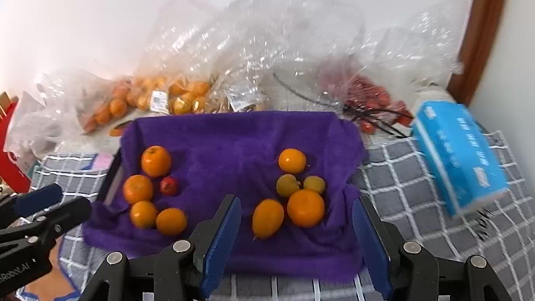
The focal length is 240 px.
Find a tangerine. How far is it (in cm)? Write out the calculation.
Pixel: (306, 205)
Edge pixels: (287, 208), (324, 208)
Span in pixels = 324 − 287 = 37 px
True span ≈ 3.9 cm
Distance from the camera = focal length × true span / span in pixels = 240 × 3.9 / 37 = 25.3 cm
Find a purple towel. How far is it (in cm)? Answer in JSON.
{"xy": [222, 154], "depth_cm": 32.0}
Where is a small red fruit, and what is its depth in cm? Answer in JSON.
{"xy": [168, 186], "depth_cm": 26.4}
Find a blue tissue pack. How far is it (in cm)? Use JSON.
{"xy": [470, 177], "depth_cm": 21.9}
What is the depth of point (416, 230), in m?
0.235
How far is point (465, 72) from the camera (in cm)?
44.7
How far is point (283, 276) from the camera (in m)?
0.209
